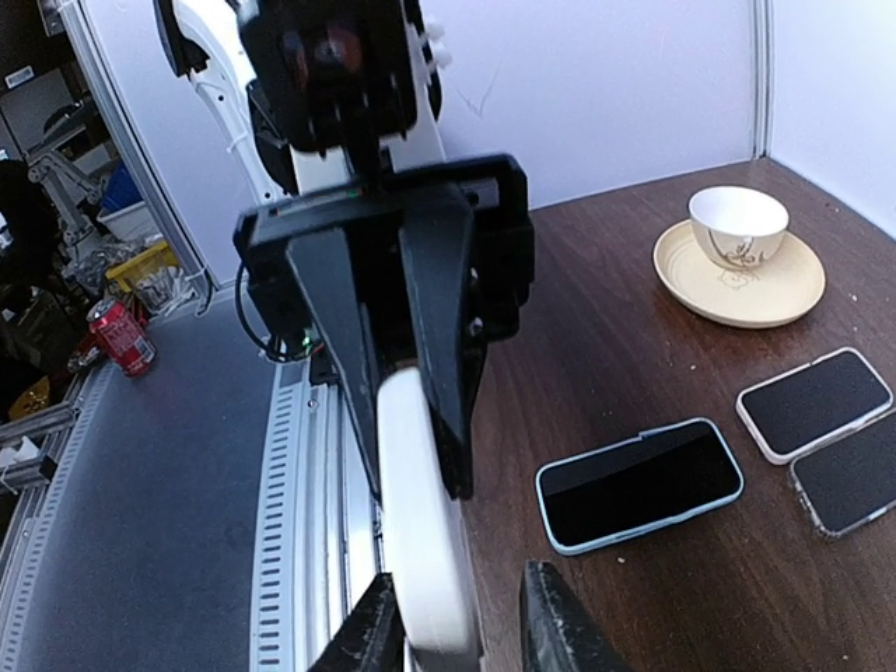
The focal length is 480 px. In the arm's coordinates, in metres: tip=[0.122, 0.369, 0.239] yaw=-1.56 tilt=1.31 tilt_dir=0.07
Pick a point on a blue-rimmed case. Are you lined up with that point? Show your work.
Blue-rimmed case: at (633, 532)
Spot straight below the gripper: (462, 587)
Offset right in the picture ~ 0.074 m
Offset up in the picture ~ 0.105 m
Picture right, in the arm's axes = (cos(yaw), sin(yaw)) = (cos(-1.56), sin(-1.56)) = (0.011, -1.000)
Picture up, in the arm's axes = (-sin(yaw), cos(yaw)) = (1.000, 0.011)
Move = offset right * picture right + offset up * picture up = 0.074 * (0.011, -1.000) + 0.105 * (1.000, 0.011) = (0.106, -0.073) m
Target = tip + move = (0.122, 0.369) + (0.106, -0.073) = (0.228, 0.296) m
Distance to move = sqrt(0.106**2 + (-0.073)**2) = 0.129 m
Lined up (within 0.02 m)? 0.129 >= 0.02, so no
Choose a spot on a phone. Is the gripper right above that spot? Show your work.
Phone: at (608, 496)
Spot straight below the gripper: (462, 587)
Offset right in the picture ~ 0.061 m
Offset up in the picture ~ 0.137 m
Picture right, in the arm's axes = (cos(yaw), sin(yaw)) = (cos(-1.56), sin(-1.56)) = (0.011, -1.000)
Picture up, in the arm's axes = (-sin(yaw), cos(yaw)) = (1.000, 0.011)
Move = offset right * picture right + offset up * picture up = 0.061 * (0.011, -1.000) + 0.137 * (1.000, 0.011) = (0.138, -0.059) m
Target = tip + move = (0.122, 0.369) + (0.138, -0.059) = (0.260, 0.310) m
Distance to move = sqrt(0.138**2 + (-0.059)**2) = 0.150 m
Lined up (within 0.02 m)? 0.150 >= 0.02, so no
